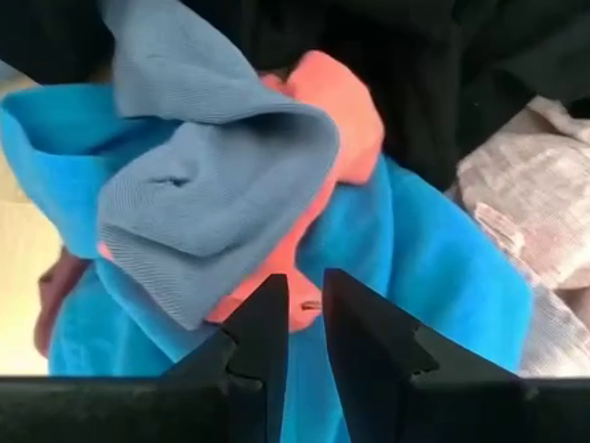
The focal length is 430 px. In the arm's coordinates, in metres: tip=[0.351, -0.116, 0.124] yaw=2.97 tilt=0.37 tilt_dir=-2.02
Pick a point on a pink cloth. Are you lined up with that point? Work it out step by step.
Pink cloth: at (323, 84)
Going straight down, the gripper lands at: (261, 257)
Offset right in the image ≈ 0.018 m
Offset up in the image ≈ 0.072 m
Image right, in the arm's axes = (cos(yaw), sin(yaw)) = (cos(2.97), sin(2.97)) = (-0.985, 0.171)
Image up, in the arm's axes = (-sin(yaw), cos(yaw)) = (-0.171, -0.985)
Move = offset right × image right + offset up × image up = 0.018 × (-0.985, 0.171) + 0.072 × (-0.171, -0.985) = (-0.030, -0.068) m
New position = tip + move = (0.351, -0.116) + (-0.030, -0.068) = (0.321, -0.184) m
Length of the move = √((-0.030)² + (-0.068)²) = 0.074 m
Lined up (within 0.02 m)? 0.074 ≥ 0.02, so no
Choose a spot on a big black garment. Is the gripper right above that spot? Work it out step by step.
Big black garment: at (459, 44)
Going straight down, the gripper lands at: (261, 257)
Offset right in the image ≈ 0.074 m
Offset up in the image ≈ 0.090 m
Image right, in the arm's axes = (cos(yaw), sin(yaw)) = (cos(2.97), sin(2.97)) = (-0.985, 0.171)
Image up, in the arm's axes = (-sin(yaw), cos(yaw)) = (-0.171, -0.985)
Move = offset right × image right + offset up × image up = 0.074 × (-0.985, 0.171) + 0.090 × (-0.171, -0.985) = (-0.088, -0.076) m
New position = tip + move = (0.351, -0.116) + (-0.088, -0.076) = (0.263, -0.192) m
Length of the move = √((-0.088)² + (-0.076)²) = 0.116 m
Lined up (within 0.02 m)? 0.116 ≥ 0.02, so no
